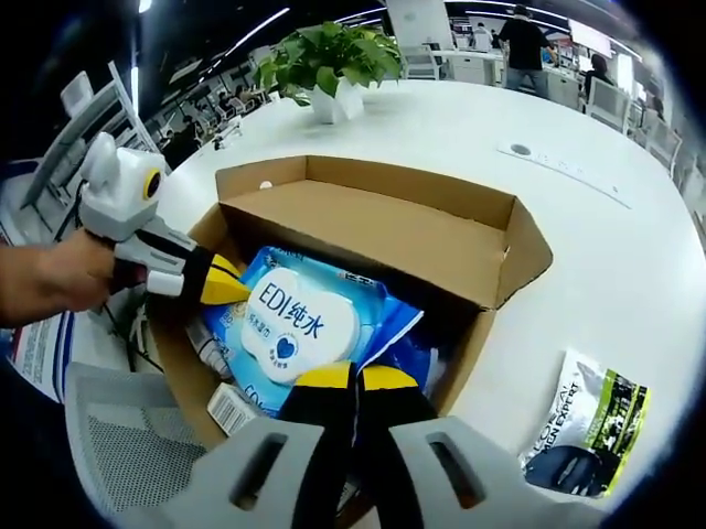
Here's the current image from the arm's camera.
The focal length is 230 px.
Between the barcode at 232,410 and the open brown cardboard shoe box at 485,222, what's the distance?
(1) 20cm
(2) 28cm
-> (2) 28cm
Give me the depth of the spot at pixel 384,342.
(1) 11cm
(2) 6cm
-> (1) 11cm
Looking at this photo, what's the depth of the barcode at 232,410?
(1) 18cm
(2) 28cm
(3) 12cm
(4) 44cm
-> (3) 12cm
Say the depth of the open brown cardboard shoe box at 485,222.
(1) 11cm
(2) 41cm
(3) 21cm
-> (3) 21cm
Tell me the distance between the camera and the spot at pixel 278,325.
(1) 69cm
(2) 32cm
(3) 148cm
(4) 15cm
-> (4) 15cm
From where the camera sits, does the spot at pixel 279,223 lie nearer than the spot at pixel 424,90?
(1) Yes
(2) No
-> (1) Yes
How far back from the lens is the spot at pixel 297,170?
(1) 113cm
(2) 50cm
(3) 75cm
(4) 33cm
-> (4) 33cm
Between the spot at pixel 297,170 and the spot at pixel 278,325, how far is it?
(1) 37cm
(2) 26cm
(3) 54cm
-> (2) 26cm
